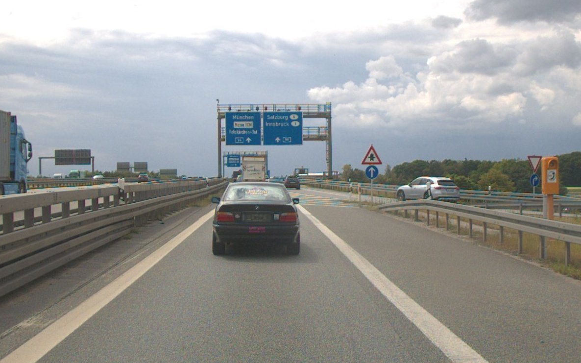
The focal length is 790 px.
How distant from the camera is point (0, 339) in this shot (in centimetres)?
726

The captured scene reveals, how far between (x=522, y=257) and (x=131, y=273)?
7551 millimetres

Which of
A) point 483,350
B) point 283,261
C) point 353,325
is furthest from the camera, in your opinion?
point 283,261

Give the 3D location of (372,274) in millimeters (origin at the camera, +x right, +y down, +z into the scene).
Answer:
(1262, 1364, 12227)

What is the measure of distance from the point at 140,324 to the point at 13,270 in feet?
6.69

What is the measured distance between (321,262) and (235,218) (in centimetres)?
166

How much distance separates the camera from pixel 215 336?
7.41 m

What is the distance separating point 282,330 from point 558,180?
12857 millimetres

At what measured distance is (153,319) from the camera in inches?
327

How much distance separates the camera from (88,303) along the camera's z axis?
9.33m

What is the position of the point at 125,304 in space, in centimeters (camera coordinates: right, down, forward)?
(-192, 137, 921)

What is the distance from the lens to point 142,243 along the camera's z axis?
17439mm

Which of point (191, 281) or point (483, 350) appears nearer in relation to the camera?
point (483, 350)

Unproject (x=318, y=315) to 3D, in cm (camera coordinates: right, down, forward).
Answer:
(31, 139, 867)

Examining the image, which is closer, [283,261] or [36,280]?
[36,280]

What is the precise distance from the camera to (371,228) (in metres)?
22.3

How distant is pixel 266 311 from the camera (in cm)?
873

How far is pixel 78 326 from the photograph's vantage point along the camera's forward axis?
25.9ft

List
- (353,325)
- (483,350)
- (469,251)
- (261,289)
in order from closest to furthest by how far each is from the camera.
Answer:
(483,350), (353,325), (261,289), (469,251)

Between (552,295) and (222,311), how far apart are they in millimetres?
4461

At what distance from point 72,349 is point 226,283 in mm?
4272

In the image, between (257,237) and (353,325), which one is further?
(257,237)

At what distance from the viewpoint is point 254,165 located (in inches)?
2897
